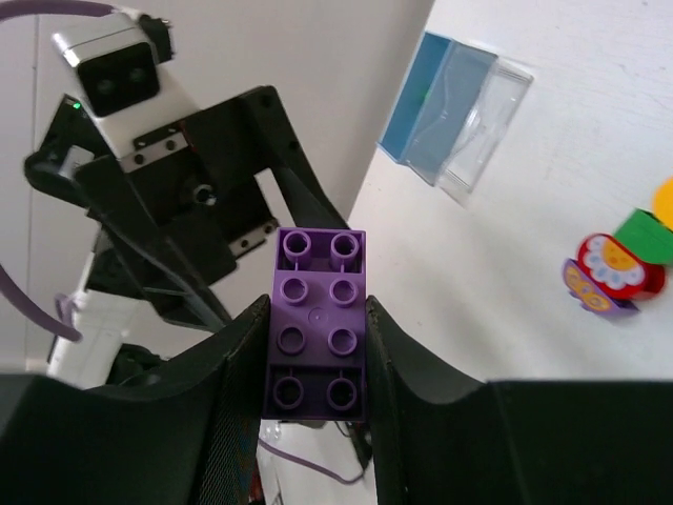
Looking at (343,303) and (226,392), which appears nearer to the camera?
(226,392)

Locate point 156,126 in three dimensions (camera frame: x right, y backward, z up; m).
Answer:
(-0.109, -0.247, 0.080)

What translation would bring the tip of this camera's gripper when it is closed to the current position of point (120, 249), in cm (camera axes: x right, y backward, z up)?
(-11.7, -8.4, 2.2)

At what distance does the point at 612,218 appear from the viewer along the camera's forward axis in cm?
37.5

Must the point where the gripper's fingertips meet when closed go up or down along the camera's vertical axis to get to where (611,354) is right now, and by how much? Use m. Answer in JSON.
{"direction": "down", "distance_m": 0.068}

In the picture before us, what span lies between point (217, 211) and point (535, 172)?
358 millimetres

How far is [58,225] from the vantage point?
702 mm

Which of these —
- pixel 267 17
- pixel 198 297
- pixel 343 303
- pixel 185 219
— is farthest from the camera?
pixel 267 17

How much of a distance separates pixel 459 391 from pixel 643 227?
0.34 metres

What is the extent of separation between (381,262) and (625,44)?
44.1 cm

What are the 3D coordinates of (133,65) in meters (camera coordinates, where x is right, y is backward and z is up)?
(-0.109, -0.219, 0.103)

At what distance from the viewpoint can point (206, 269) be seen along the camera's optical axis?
27.1 cm

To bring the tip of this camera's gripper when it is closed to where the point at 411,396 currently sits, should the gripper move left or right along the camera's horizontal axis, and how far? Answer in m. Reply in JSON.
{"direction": "right", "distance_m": 0.018}

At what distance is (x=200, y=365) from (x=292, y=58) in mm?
711

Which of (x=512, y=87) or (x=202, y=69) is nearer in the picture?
(x=512, y=87)

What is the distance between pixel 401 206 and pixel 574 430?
0.67m

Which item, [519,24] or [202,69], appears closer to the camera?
[519,24]

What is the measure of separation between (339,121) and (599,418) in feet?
2.62

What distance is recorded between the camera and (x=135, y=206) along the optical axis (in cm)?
22.1

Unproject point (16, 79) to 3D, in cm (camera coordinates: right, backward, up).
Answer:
(-45.1, -57.4, 25.2)

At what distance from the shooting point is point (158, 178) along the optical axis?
25.3 cm

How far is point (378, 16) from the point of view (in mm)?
699

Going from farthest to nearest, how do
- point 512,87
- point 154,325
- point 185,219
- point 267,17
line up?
point 154,325 → point 267,17 → point 512,87 → point 185,219

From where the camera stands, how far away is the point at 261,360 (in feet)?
0.38

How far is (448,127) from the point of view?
0.56 m

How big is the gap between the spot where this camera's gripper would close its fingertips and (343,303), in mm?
19

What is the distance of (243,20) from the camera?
641 mm
